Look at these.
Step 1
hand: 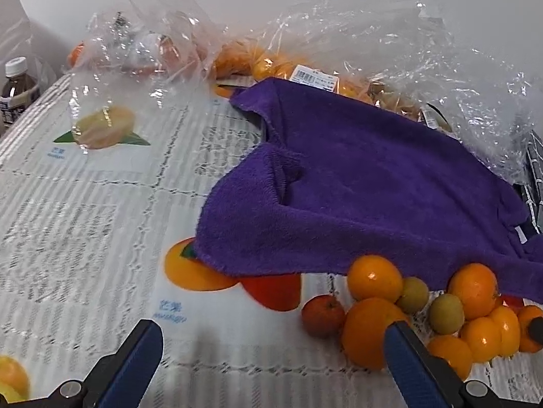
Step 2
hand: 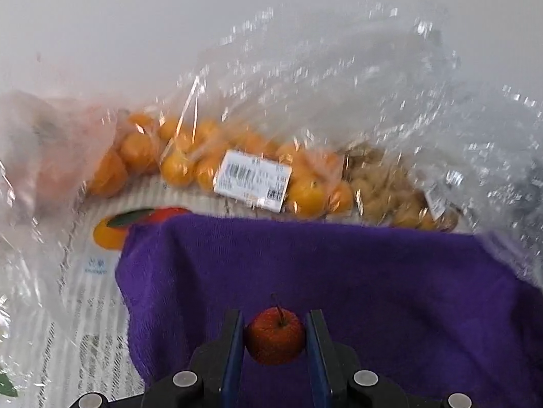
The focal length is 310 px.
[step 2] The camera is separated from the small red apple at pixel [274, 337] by 4 inches.
